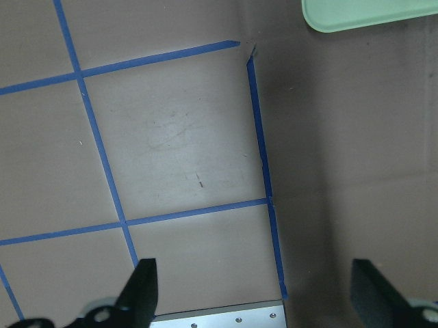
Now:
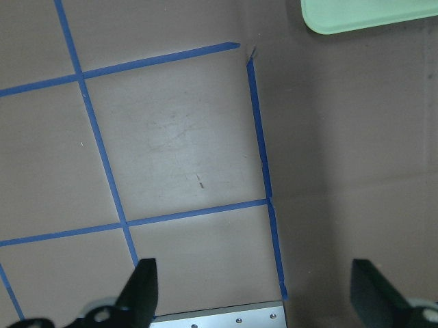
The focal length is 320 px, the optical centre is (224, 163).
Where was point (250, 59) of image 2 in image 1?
[250, 57]
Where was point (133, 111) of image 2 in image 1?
[133, 110]
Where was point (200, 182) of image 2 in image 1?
[199, 181]
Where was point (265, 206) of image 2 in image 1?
[265, 205]
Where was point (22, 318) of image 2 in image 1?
[21, 318]
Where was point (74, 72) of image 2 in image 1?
[73, 71]
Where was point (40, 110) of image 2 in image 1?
[39, 109]
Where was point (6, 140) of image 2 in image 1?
[5, 139]
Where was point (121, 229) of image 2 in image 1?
[120, 228]
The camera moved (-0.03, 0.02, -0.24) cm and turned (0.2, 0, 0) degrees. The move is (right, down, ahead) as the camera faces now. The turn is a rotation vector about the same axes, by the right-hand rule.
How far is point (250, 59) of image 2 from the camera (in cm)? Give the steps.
Match in image 1: (250, 57)
Lens distortion: small
Without the rotation = (250, 57) rotated by (-0.2, 0, 0) degrees = (250, 58)
Shift in y = 58 − 59 = -1 px, too small to triangulate
Depth ≈ 44.1 cm
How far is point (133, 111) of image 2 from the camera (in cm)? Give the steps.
Match in image 1: (133, 110)
Lens distortion: small
Without the rotation = (133, 110) rotated by (-0.2, 0, 0) degrees = (133, 111)
Shift in x = 133 − 133 = 0 px, too small to triangulate
Depth ≈ 46.6 cm
